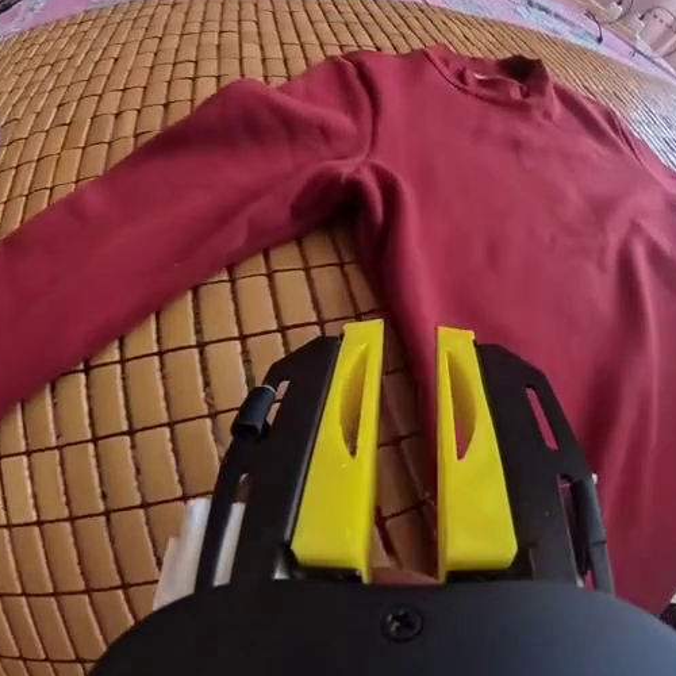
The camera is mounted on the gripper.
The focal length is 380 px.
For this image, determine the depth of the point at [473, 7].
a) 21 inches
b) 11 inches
a
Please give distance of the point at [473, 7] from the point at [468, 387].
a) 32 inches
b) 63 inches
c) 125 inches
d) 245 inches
a
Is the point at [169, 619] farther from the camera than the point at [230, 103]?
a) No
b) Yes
a
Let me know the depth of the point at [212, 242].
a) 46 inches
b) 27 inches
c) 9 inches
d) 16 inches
c
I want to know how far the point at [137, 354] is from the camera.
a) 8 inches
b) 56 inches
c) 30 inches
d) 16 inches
a
